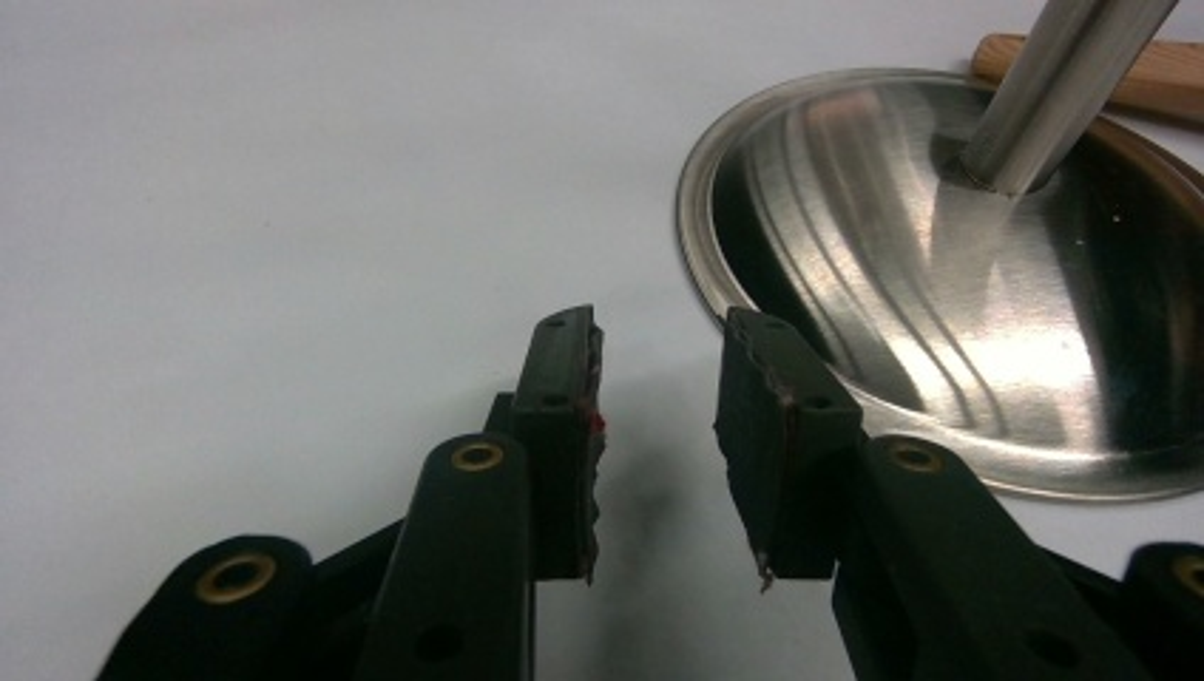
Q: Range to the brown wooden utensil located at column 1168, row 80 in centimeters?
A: 17.5 centimetres
